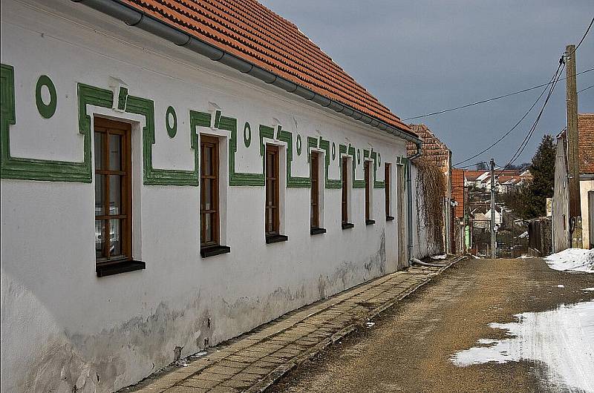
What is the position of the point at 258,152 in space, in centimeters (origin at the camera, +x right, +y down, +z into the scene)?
(-54, -62, 1042)

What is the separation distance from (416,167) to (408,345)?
13.4 m

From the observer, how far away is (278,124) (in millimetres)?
11250

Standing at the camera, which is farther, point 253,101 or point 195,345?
point 253,101

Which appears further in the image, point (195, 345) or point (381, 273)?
point (381, 273)

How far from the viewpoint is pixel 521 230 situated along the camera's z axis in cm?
6762

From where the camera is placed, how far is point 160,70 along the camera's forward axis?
7.62 m

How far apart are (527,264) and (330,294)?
1003 centimetres

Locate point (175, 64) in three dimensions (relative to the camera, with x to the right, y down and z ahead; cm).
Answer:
(-128, -140, 787)

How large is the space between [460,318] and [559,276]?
7.34 meters

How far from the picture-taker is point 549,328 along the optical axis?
1059 cm

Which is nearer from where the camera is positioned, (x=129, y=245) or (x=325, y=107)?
(x=129, y=245)

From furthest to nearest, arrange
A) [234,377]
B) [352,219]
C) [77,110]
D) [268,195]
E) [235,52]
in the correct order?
1. [352,219]
2. [268,195]
3. [235,52]
4. [234,377]
5. [77,110]

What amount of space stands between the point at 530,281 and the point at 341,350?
906 cm

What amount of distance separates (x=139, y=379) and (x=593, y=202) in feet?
70.1

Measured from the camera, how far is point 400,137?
734 inches

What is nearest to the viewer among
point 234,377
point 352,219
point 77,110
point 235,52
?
point 77,110

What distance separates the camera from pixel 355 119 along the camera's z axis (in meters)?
14.4

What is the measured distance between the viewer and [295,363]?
8.09 meters

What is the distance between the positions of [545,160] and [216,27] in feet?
163

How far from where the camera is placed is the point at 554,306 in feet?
41.9

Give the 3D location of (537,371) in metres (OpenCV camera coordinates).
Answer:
(2.57, 1.86, 7.96)

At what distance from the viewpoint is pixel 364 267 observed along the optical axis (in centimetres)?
1630
